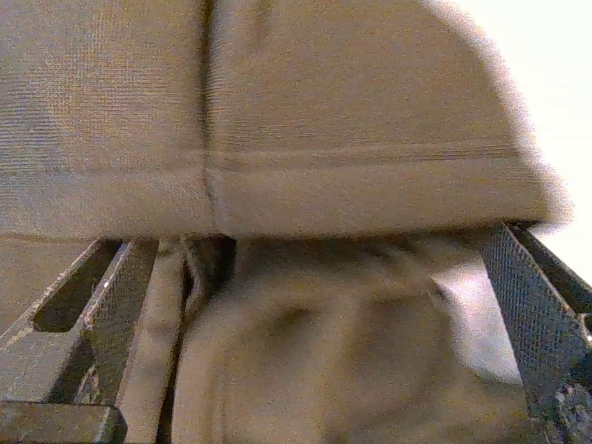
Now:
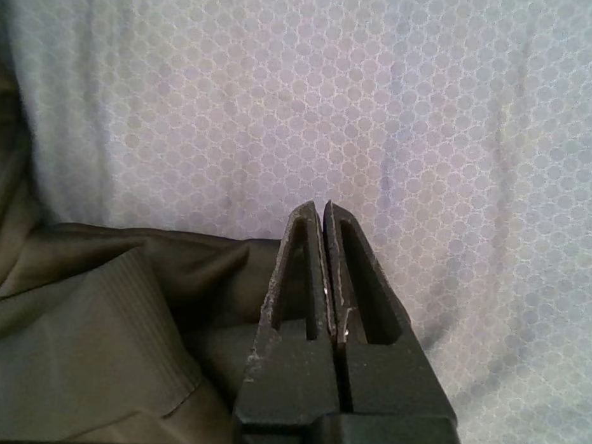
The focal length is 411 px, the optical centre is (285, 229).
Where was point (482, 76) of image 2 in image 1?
out of view
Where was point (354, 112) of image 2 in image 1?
out of view
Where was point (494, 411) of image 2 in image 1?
out of view
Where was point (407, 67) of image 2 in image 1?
out of view
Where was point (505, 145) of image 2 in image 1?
out of view
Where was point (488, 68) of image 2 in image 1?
out of view
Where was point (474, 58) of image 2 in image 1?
out of view
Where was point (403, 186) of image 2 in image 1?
out of view
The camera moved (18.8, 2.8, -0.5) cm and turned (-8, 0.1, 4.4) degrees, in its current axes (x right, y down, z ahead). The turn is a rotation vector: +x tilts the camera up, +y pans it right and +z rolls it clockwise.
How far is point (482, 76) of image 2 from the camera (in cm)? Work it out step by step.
In image 1: out of view, so can't triangulate
Depth ~ 18.6 cm
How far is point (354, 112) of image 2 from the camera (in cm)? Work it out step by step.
In image 1: out of view, so can't triangulate
Depth ~ 18.9 cm
